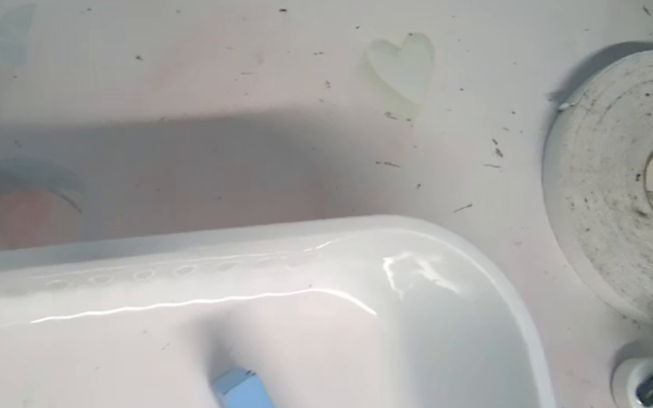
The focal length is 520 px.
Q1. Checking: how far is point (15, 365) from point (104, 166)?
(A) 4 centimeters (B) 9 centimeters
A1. B

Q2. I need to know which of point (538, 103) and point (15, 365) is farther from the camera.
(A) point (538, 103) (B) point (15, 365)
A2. A

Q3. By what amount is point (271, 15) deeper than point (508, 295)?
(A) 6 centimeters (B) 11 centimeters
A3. A

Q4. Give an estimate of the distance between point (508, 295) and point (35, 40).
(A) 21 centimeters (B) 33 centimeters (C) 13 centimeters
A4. A

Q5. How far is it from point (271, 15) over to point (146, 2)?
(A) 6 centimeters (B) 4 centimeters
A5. A

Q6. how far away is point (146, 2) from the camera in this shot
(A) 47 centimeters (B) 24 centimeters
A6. B

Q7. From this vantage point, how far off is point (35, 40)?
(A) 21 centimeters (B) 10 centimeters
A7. A

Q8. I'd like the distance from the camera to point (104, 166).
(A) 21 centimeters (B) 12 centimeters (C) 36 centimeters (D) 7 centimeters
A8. A

